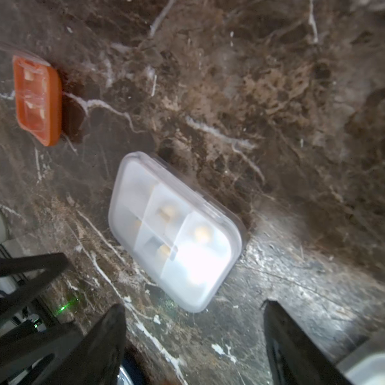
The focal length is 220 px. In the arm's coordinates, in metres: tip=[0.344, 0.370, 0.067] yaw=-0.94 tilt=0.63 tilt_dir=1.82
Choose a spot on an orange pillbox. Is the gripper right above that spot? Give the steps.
Orange pillbox: at (38, 100)
Going straight down, the gripper lands at: (228, 275)
Gap right in the picture ≈ -0.199 m
Gap up in the picture ≈ 0.099 m
Picture right, in the arm's axes = (cos(yaw), sin(yaw)) = (cos(-0.94), sin(-0.94)) = (0.590, -0.808)
Picture up, in the arm's axes = (-sin(yaw), cos(yaw)) = (0.808, 0.590)
Move = gap right × picture right + gap up × picture up = -0.199 × (0.590, -0.808) + 0.099 × (0.808, 0.590) = (-0.037, 0.219) m
Target = tip + move = (0.344, 0.370) + (-0.037, 0.219) = (0.307, 0.589) m
Distance to move = √((-0.037)² + 0.219²) = 0.222 m
Lined up (within 0.02 m)? 0.222 ≥ 0.02, so no
